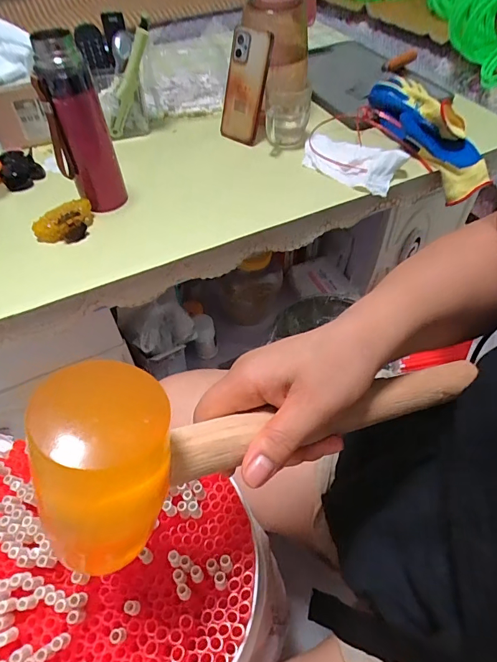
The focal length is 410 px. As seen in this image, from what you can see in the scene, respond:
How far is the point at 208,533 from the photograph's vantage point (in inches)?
12.41

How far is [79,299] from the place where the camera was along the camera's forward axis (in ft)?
1.726

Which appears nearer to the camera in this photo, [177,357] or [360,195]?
[360,195]

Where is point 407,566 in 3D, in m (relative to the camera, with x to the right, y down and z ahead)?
(0.127, 0.189, 0.325)

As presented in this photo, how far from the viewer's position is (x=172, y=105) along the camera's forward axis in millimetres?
817

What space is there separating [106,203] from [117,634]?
54.8cm

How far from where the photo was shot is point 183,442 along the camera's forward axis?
21.6cm

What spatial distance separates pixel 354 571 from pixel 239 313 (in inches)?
24.21

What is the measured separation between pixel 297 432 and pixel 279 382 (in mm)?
29

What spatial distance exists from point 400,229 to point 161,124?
0.516 metres

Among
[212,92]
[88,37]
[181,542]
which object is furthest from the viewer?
[212,92]

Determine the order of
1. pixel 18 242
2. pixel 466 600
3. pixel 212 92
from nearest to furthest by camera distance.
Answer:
pixel 466 600 → pixel 18 242 → pixel 212 92

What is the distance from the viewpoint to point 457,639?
0.258 m

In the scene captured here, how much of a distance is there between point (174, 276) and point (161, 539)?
1.161 ft

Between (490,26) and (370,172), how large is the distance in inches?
45.39

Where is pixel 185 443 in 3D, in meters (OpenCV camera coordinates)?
(-0.034, 0.060, 0.216)

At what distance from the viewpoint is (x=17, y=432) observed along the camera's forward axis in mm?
686

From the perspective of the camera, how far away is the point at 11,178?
645 millimetres

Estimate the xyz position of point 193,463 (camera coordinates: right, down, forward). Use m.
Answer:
(-0.029, 0.071, 0.215)

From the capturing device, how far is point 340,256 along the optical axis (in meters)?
0.951

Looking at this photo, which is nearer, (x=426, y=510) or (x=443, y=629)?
(x=443, y=629)

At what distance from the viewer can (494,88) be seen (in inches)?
44.42

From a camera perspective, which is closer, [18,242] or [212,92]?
[18,242]
